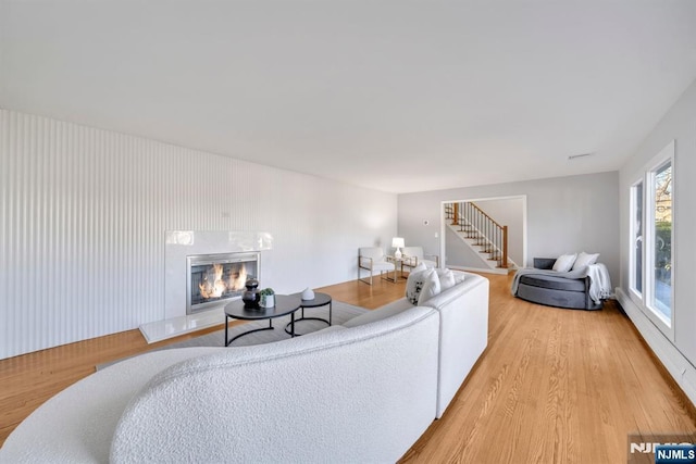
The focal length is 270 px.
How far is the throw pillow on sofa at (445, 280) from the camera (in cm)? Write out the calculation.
Opposite edges: (439, 268), (444, 290)
Actual size ≈ 20.0 cm
Apparent size = √((444 - 439)² + (290 - 268)²) = 23 px
Distance = focal length × actual size / apparent size = 270 × 20.0 / 23 = 234.8 cm
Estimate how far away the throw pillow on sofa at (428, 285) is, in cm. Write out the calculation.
Opposite edges: (434, 268), (420, 304)
Actual size ≈ 31.6 cm
Apparent size = √((434 - 420)² + (304 - 268)²) = 39 px
Distance = focal length × actual size / apparent size = 270 × 31.6 / 39 = 218.8 cm
